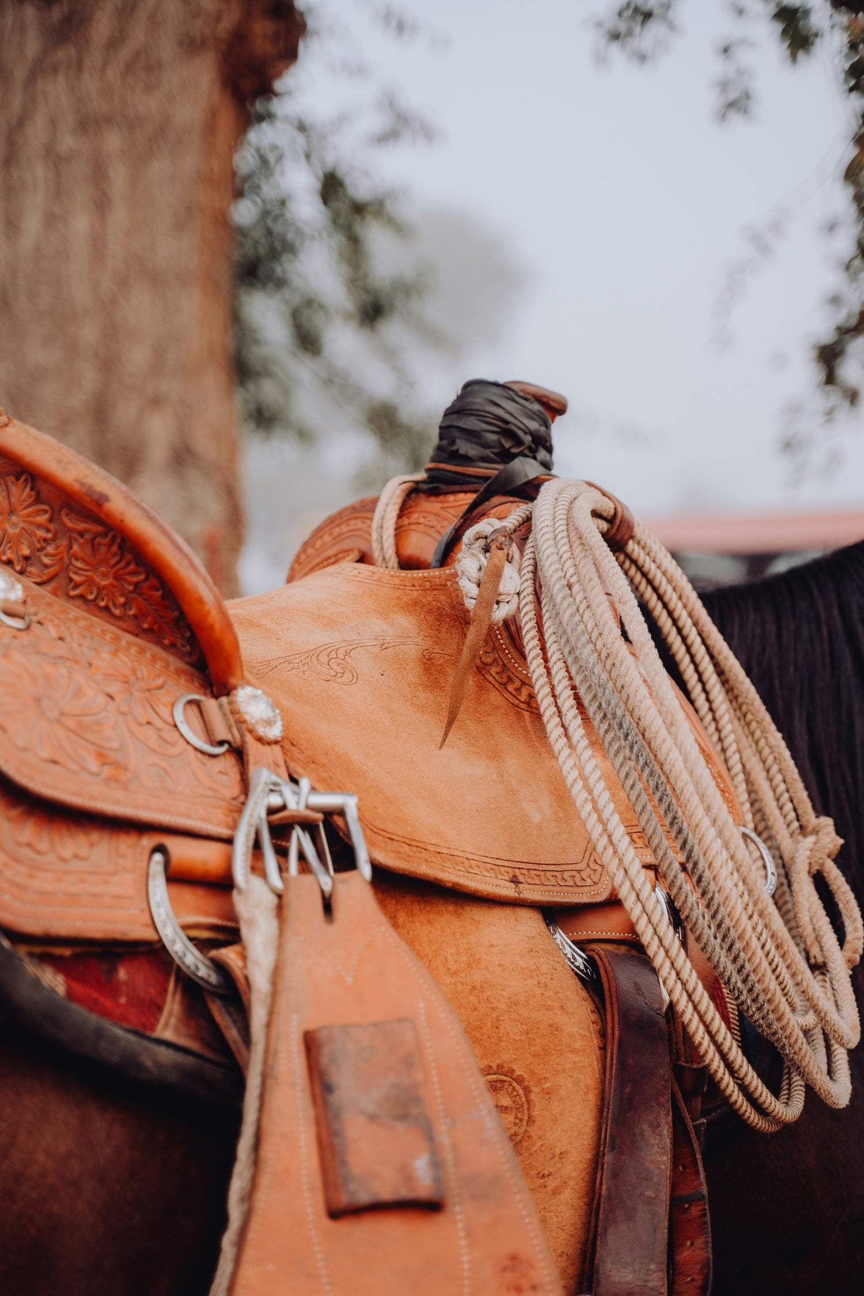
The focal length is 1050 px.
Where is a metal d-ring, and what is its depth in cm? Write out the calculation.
Position in the image: (176, 932)
Endpoints: (150, 852), (212, 993)
Size in the image = √((212 − 150)² + (993 − 852)²) = 154 px
Real size ≈ 7.6 cm
Distance from the camera = focal length × real size ÷ size in the image = 1050 × 7.6 ÷ 154 = 51.8 cm
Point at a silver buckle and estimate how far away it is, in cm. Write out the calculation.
Position in the image: (300, 836)
Endpoints: (240, 821), (366, 844)
Size in the image = √((366 − 240)² + (844 − 821)²) = 128 px
Real size ≈ 6.8 cm
Distance from the camera = focal length × real size ÷ size in the image = 1050 × 6.8 ÷ 128 = 55.8 cm
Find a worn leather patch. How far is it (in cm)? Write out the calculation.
Position in the image: (371, 1118)
Endpoints: (355, 1025), (389, 1204)
Size in the image = √((389 − 355)² + (1204 − 1025)²) = 182 px
Real size ≈ 8.4 cm
Distance from the camera = focal length × real size ÷ size in the image = 1050 × 8.4 ÷ 182 = 48.5 cm
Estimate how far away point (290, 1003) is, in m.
0.503
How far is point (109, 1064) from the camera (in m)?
0.479
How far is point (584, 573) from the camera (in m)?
0.721
